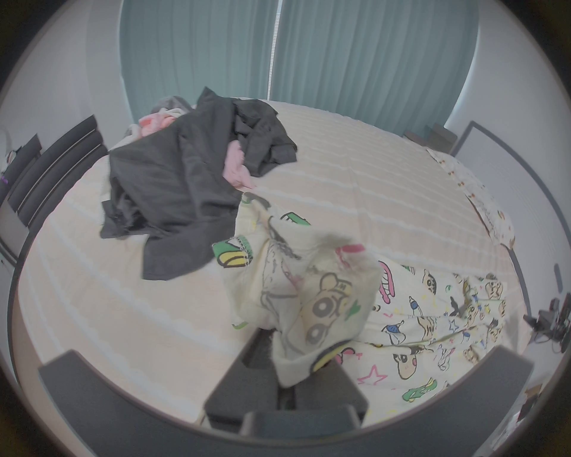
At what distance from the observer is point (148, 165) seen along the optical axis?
14.4 cm

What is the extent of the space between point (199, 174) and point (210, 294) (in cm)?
15.3

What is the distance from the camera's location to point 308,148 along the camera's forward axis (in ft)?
1.30

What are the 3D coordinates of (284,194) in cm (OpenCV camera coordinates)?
(0.0, -6.0, 26.5)

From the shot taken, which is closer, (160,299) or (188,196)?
(160,299)

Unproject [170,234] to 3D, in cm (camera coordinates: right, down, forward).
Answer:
(-14.4, 0.7, 16.8)

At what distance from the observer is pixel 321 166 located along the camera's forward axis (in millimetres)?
342

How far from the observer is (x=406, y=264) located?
8.06 inches

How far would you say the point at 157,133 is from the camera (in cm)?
14.8

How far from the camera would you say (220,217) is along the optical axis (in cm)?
19.1

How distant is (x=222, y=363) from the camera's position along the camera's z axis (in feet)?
0.37

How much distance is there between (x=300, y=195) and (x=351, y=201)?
0.10 metres

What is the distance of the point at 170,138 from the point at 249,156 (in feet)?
0.47

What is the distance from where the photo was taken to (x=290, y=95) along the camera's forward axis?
1.01 m

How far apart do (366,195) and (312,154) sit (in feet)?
0.58

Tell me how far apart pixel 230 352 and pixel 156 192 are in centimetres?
19.8

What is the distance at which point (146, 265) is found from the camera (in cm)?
14.9

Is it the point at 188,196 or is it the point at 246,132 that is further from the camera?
the point at 246,132

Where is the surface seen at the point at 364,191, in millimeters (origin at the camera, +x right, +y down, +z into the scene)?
(171, -80, 305)

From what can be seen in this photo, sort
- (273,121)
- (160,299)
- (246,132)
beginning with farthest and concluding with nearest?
(273,121)
(246,132)
(160,299)

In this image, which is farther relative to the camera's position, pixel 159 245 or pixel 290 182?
pixel 290 182

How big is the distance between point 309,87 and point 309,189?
124.3 centimetres

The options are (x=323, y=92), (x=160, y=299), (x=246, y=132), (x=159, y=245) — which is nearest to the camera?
(x=160, y=299)
